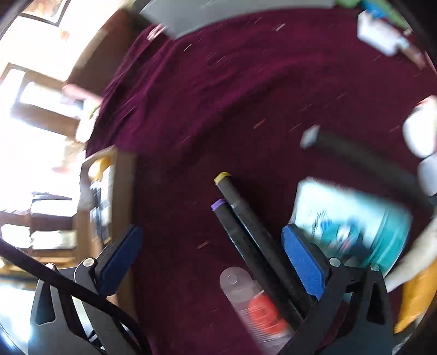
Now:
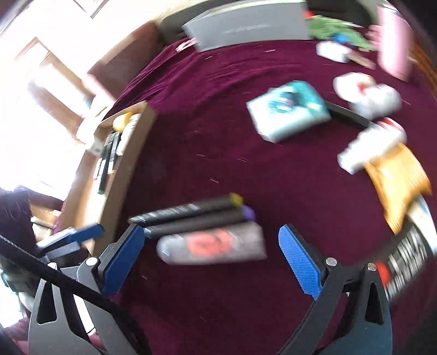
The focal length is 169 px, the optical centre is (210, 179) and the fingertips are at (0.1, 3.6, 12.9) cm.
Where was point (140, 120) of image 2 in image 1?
[116, 175]
